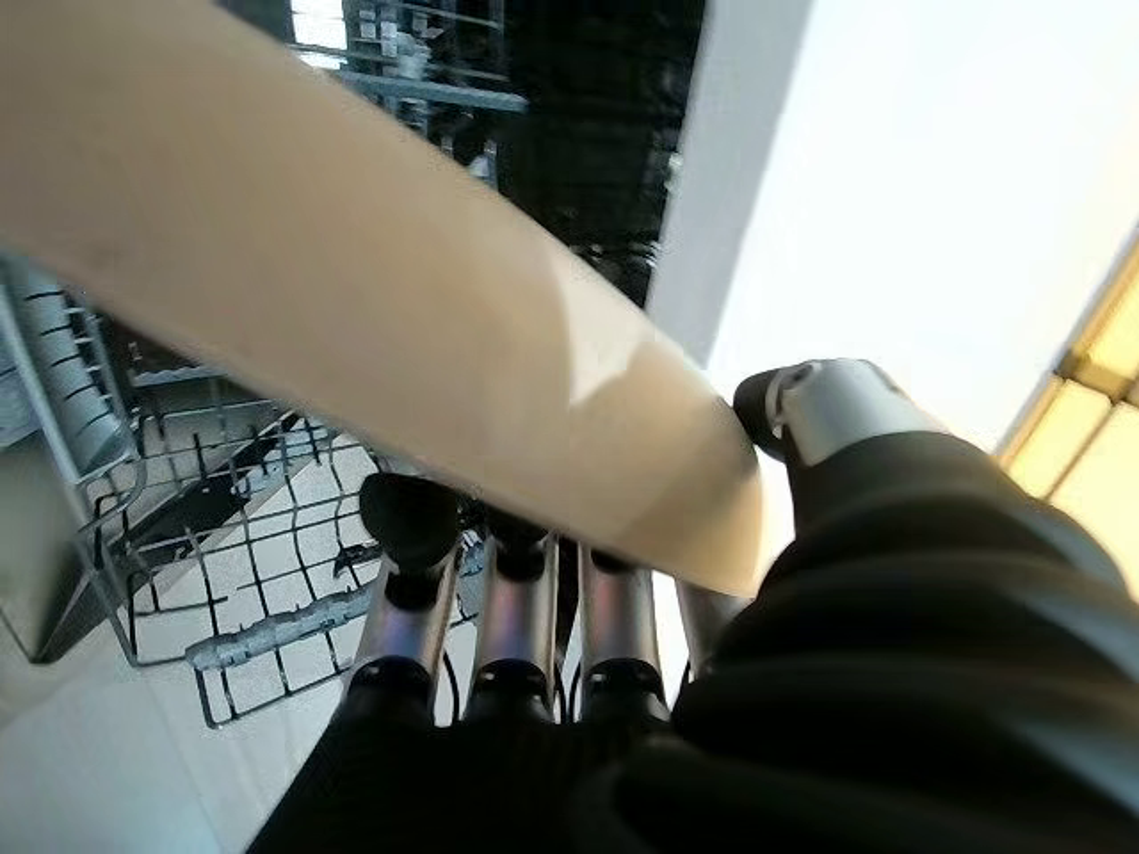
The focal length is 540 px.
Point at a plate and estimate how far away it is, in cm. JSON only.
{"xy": [392, 285], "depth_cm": 6.4}
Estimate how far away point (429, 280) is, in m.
0.065
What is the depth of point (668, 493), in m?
0.084
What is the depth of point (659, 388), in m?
0.082
